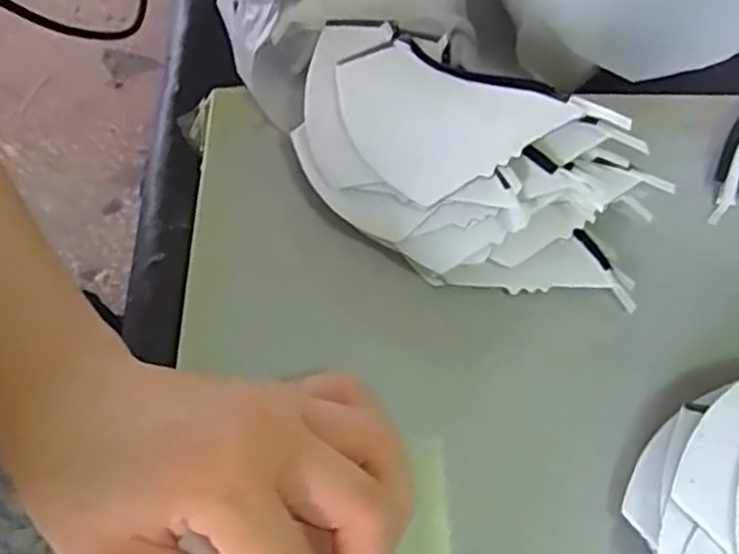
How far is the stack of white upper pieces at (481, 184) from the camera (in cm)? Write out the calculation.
Endpoints: (305, 72), (669, 192)
Real size ≈ 15.6 cm
Size in the image = √((669 − 305)² + (192 − 72)²) = 383 px
Focal length ≈ 730 px
Depth = focal length × real size ÷ size in the image = 730 × 15.6 ÷ 383 = 29.7 cm
